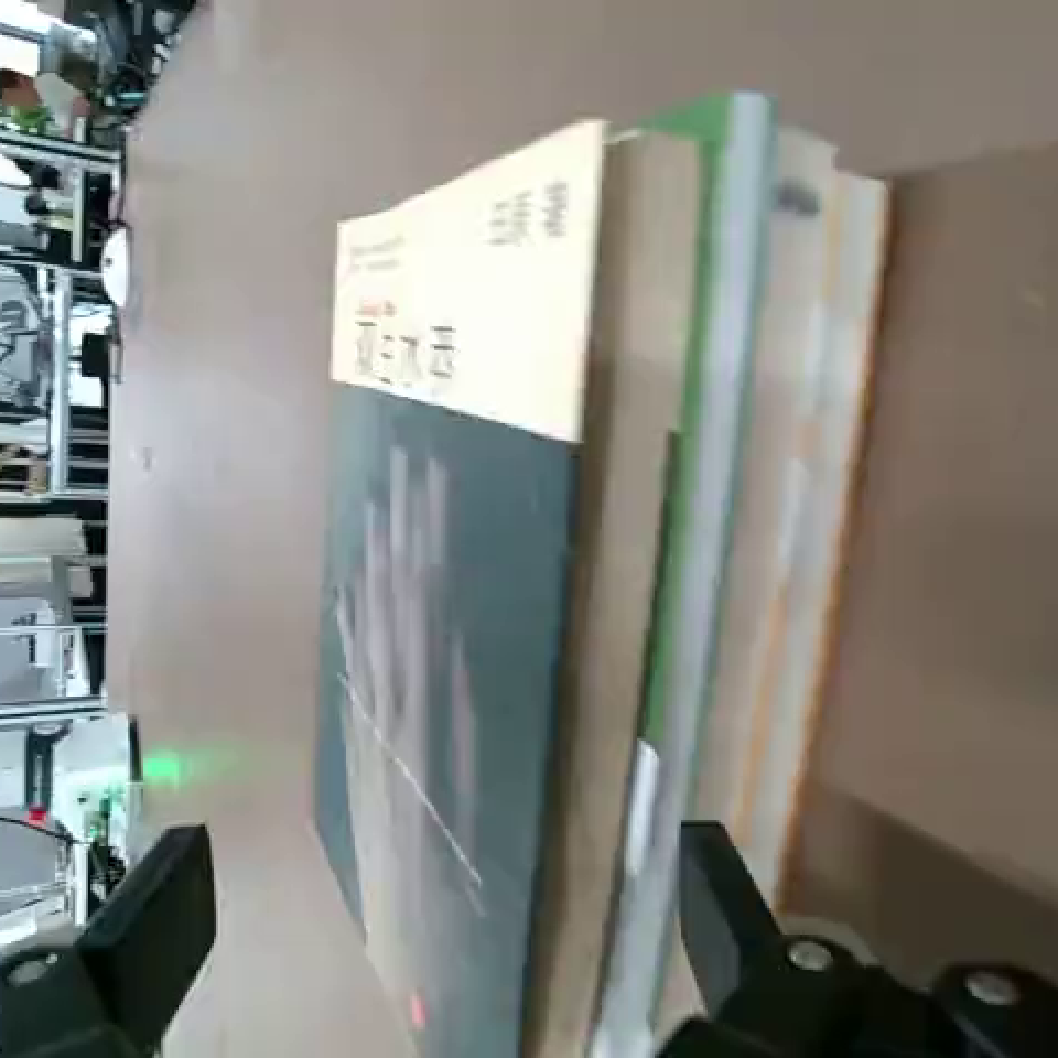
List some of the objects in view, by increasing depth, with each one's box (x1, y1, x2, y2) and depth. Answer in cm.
book: [591, 93, 778, 1056]; 13.6 cm
book: [522, 132, 701, 1058]; 13.6 cm
book: [690, 128, 838, 840]; 15.1 cm
book: [721, 172, 888, 906]; 17.3 cm
book: [315, 121, 604, 1058]; 18.7 cm

